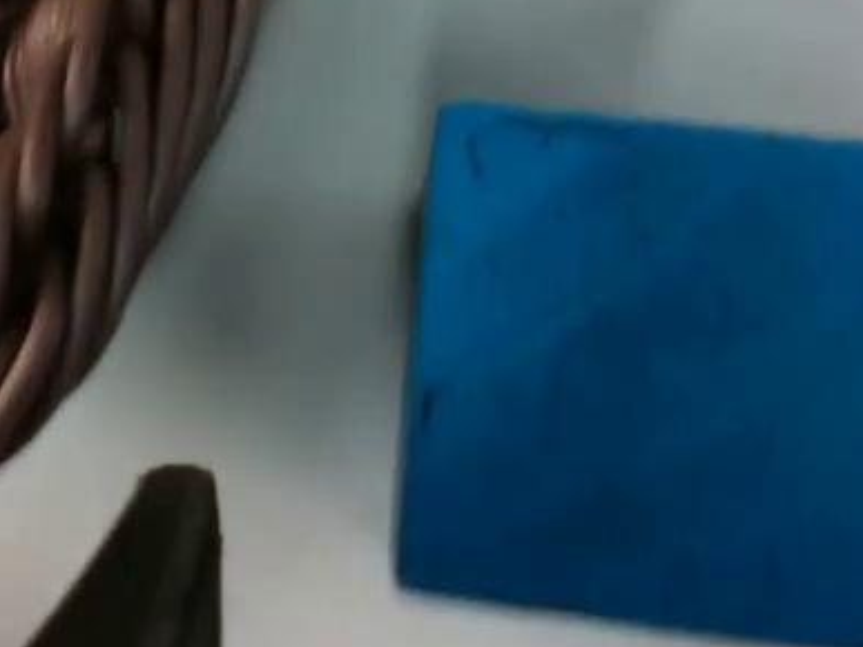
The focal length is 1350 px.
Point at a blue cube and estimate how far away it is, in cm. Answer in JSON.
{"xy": [661, 375], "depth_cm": 13.3}
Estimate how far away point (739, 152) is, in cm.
13.9
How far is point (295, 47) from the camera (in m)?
0.195
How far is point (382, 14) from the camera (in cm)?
19.5
